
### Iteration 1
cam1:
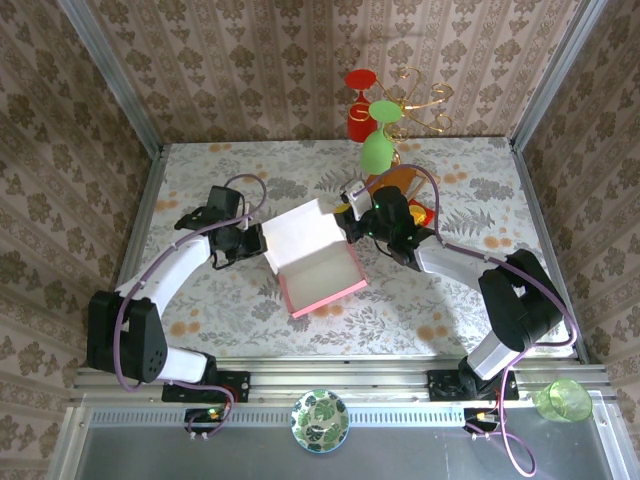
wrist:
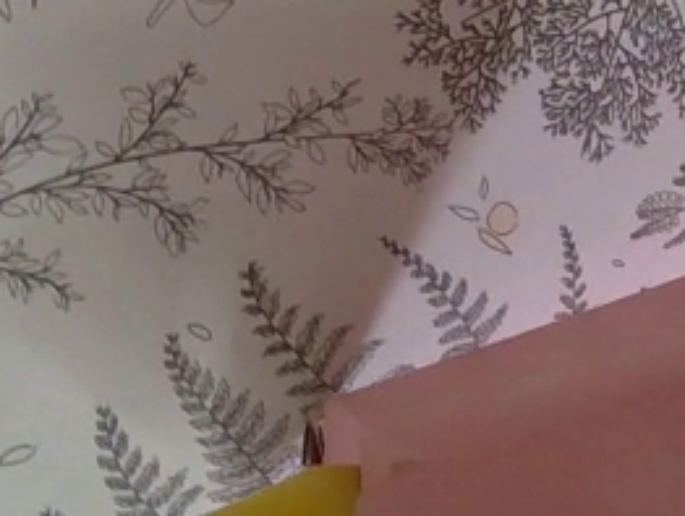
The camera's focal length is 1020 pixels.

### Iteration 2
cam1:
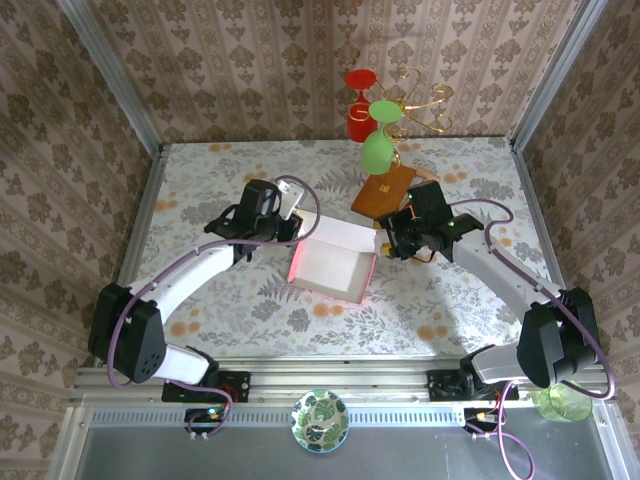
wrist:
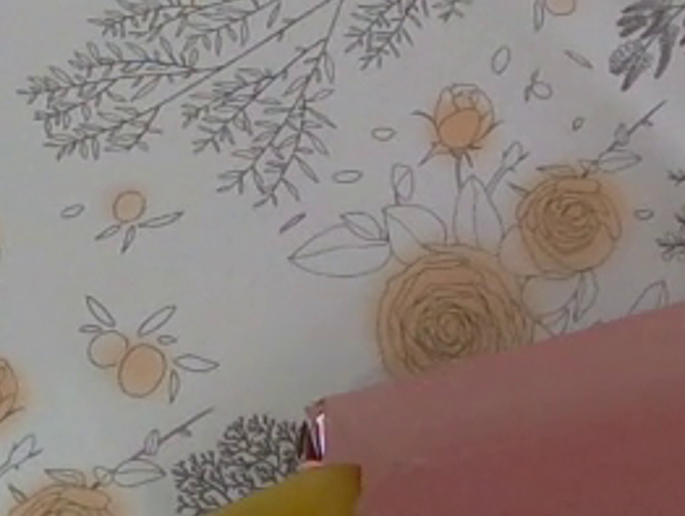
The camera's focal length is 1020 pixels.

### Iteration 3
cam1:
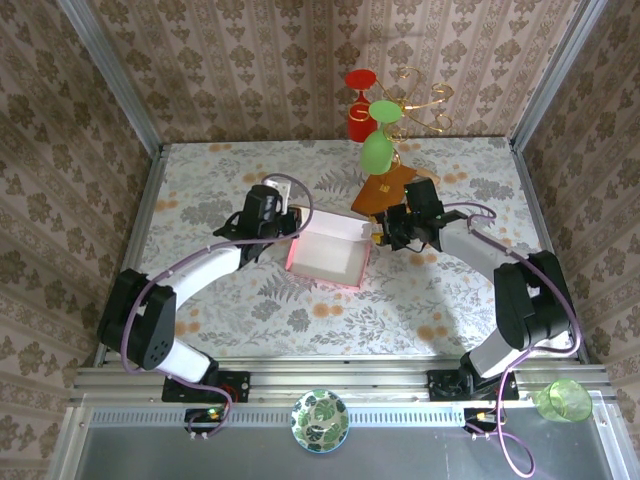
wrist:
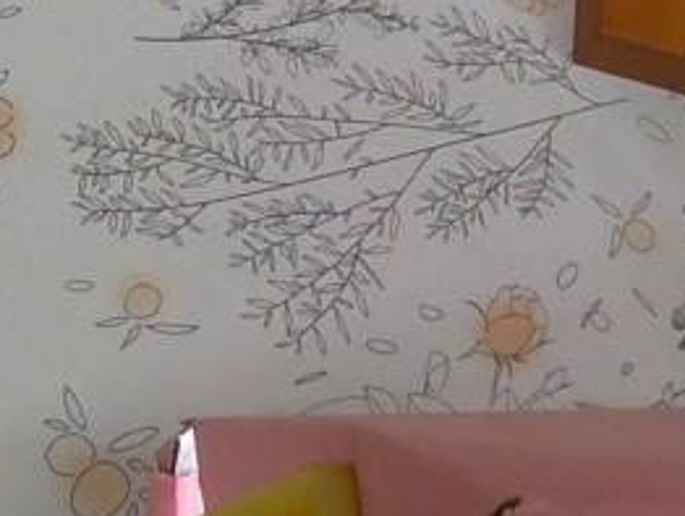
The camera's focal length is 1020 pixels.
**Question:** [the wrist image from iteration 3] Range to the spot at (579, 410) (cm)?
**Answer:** Maybe 25.3cm.

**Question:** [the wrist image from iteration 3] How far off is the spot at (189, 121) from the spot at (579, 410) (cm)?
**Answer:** Around 12.0cm, point to point.

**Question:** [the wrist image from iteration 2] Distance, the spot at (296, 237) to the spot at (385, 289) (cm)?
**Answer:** Roughly 2.7cm.

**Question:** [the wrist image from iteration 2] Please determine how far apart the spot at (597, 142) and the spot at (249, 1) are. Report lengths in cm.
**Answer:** Around 10.4cm, point to point.

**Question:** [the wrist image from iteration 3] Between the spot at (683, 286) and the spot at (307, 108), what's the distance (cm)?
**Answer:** roughly 11.1cm

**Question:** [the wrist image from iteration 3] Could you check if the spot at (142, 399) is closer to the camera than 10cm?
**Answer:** No

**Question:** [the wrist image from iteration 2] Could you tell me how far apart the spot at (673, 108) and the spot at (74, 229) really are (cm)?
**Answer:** Straight line: 16.4cm.

